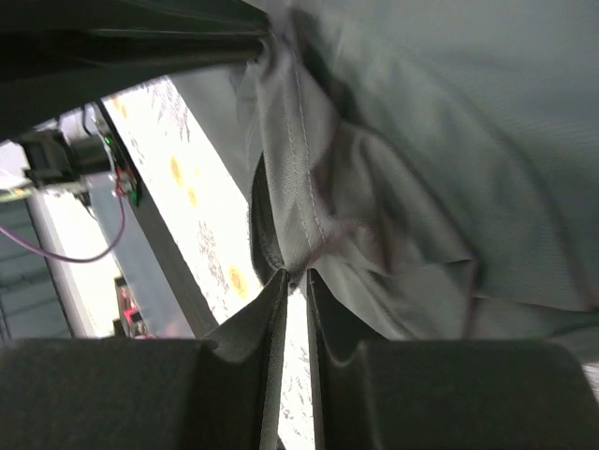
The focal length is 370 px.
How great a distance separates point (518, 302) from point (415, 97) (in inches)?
3.54

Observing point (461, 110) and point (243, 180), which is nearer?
point (461, 110)

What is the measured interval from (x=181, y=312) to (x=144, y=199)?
7.23 inches

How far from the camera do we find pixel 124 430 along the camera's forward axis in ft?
0.101

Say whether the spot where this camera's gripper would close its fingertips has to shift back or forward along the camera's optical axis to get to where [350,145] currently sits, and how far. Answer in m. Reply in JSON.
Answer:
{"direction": "forward", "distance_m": 0.023}

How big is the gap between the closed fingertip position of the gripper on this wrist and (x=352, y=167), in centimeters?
5.9

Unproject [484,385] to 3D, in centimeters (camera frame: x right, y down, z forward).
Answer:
(1.6, 1.3, 3.1)

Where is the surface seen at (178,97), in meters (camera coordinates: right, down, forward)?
(-0.113, -0.123, 0.340)

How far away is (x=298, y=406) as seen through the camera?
0.330 metres

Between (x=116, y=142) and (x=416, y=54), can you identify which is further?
(x=116, y=142)

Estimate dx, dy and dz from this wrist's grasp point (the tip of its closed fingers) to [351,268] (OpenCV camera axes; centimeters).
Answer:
(2.8, 0.1, 4.1)

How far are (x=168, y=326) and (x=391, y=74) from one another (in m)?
0.644

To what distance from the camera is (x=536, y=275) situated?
12.5cm

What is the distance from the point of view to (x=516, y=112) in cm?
12.3

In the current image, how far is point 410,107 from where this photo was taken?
154 mm

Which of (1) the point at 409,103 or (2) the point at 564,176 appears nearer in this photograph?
(2) the point at 564,176

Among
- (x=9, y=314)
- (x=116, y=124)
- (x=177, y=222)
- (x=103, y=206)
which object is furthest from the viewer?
(x=9, y=314)

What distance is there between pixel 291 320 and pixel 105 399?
0.877ft

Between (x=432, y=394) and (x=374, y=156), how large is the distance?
0.146 metres

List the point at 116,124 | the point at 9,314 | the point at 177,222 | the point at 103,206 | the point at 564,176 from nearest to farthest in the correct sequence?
the point at 564,176 < the point at 177,222 < the point at 116,124 < the point at 103,206 < the point at 9,314

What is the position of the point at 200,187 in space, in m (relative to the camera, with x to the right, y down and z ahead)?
(-0.097, -0.041, 0.361)

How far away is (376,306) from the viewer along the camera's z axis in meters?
0.183

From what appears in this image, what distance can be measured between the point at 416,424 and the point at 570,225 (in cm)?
11.0

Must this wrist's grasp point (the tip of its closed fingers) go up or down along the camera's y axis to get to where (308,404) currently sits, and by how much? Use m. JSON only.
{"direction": "down", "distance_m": 0.130}

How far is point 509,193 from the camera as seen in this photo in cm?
12.7

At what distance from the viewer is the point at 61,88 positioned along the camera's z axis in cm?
13.1

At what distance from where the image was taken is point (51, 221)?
2.534 meters
